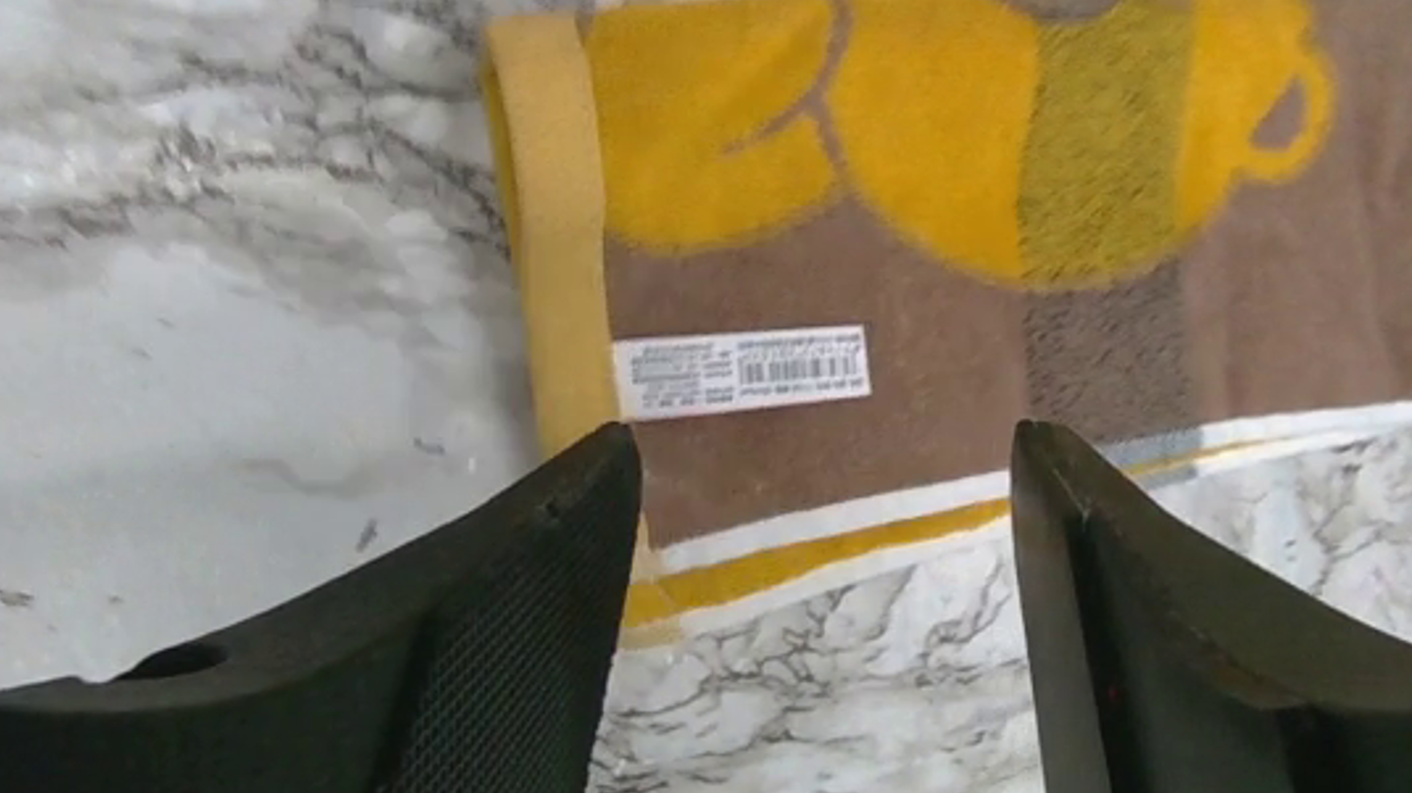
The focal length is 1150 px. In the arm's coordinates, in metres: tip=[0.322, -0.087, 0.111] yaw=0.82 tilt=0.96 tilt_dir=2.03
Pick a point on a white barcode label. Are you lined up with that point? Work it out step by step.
White barcode label: at (694, 375)
Going straight down, the gripper lands at: (641, 396)
Error right in the picture ≈ 0.011 m
Error up in the picture ≈ 0.004 m
Picture right, in the arm's axes = (cos(yaw), sin(yaw)) = (cos(0.82), sin(0.82)) = (0.682, 0.731)
Picture up, in the arm's axes = (-sin(yaw), cos(yaw)) = (-0.731, 0.682)
Move = error right * picture right + error up * picture up = 0.011 * (0.682, 0.731) + 0.004 * (-0.731, 0.682) = (0.005, 0.011) m
Target = tip + move = (0.322, -0.087) + (0.005, 0.011) = (0.327, -0.076) m
Length of the move = sqrt(0.005^2 + 0.011^2) = 0.012 m
Lined up (within 0.02 m)? 0.012 < 0.02, so yes
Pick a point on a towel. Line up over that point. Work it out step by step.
Towel: at (1228, 225)
Going straight down, the gripper lands at: (641, 396)
Error right in the picture ≈ 0.154 m
Error up in the picture ≈ 0.039 m
Picture right, in the arm's axes = (cos(yaw), sin(yaw)) = (cos(0.82), sin(0.82)) = (0.682, 0.731)
Picture up, in the arm's axes = (-sin(yaw), cos(yaw)) = (-0.731, 0.682)
Move = error right * picture right + error up * picture up = 0.154 * (0.682, 0.731) + 0.039 * (-0.731, 0.682) = (0.077, 0.139) m
Target = tip + move = (0.322, -0.087) + (0.077, 0.139) = (0.399, 0.052) m
Length of the move = sqrt(0.077^2 + 0.139^2) = 0.159 m
Lined up to begin with (within 0.02 m)? 0.159 >= 0.02, so no
